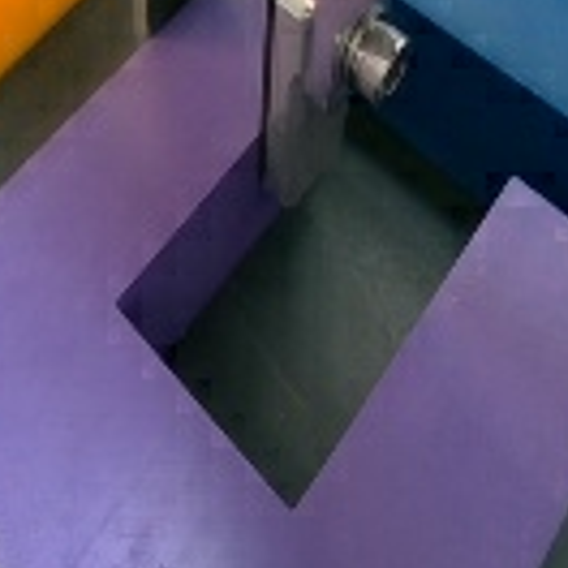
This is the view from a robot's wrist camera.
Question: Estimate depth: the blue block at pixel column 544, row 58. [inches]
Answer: 5.6 in

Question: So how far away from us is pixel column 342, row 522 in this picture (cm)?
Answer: 11.3 cm

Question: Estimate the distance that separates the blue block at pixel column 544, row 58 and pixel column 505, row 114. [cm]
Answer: 1.1 cm

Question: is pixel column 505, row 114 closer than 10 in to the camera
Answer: Yes

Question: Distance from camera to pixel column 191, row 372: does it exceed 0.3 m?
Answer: No

